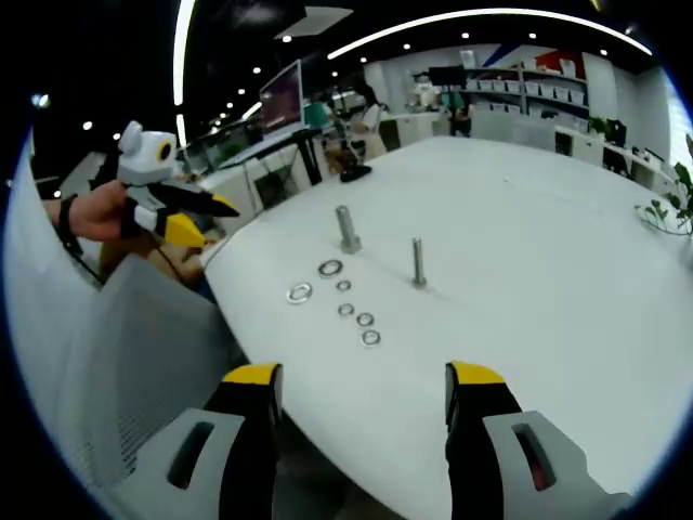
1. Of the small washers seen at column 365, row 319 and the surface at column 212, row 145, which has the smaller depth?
It's the small washers seen at column 365, row 319.
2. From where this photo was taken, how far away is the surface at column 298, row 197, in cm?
61.1 centimetres, roughly.
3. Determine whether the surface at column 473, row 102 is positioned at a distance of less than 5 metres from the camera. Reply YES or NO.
YES
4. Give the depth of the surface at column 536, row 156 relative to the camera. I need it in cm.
It's roughly 56.2 centimetres from the lens.
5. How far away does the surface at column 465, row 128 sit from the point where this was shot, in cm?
Approximately 267.8 centimetres.
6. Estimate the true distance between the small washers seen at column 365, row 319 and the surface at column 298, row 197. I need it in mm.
approx 479 millimetres
